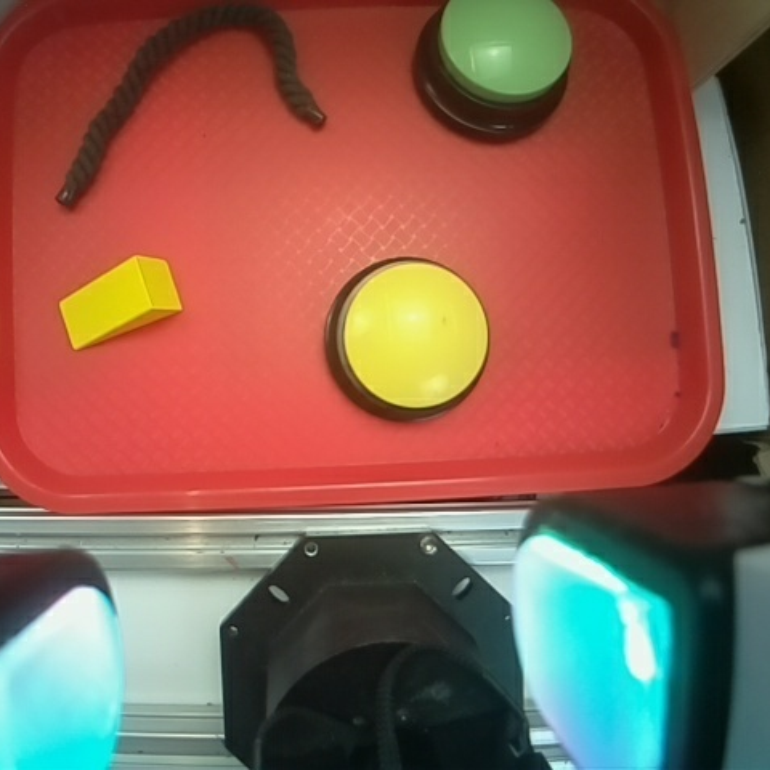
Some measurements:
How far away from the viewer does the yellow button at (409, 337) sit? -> Depth: 273 mm.
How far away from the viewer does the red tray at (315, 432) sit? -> Depth: 303 mm.
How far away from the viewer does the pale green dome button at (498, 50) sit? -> Depth: 280 mm.
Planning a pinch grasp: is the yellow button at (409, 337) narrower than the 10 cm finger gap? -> yes
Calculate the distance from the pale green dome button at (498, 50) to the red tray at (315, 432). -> Somewhere around 235 mm.
